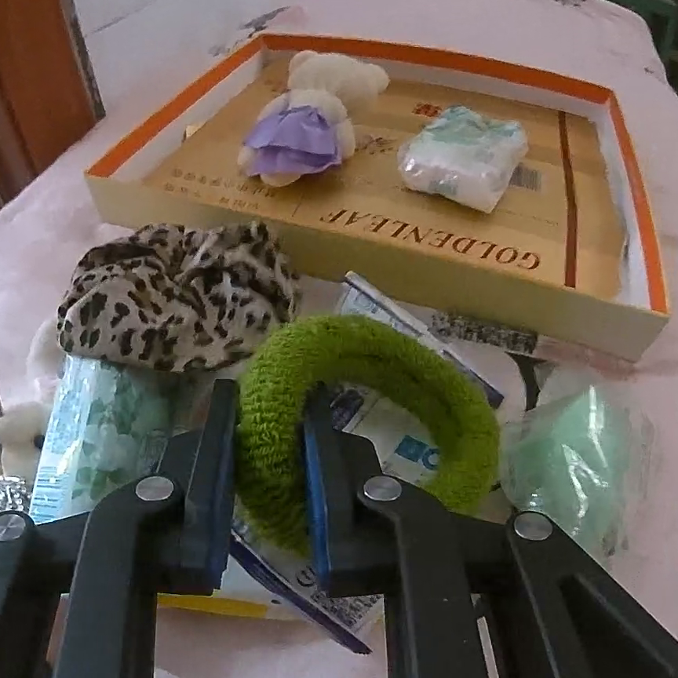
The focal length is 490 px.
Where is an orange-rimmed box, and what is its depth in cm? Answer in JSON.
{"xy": [445, 260], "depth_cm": 18.2}
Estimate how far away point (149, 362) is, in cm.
13.2
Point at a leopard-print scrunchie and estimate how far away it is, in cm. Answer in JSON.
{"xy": [174, 300], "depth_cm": 14.2}
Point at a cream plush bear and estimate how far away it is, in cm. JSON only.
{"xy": [301, 133], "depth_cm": 25.5}
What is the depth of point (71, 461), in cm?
11.2
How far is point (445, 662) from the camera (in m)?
0.04
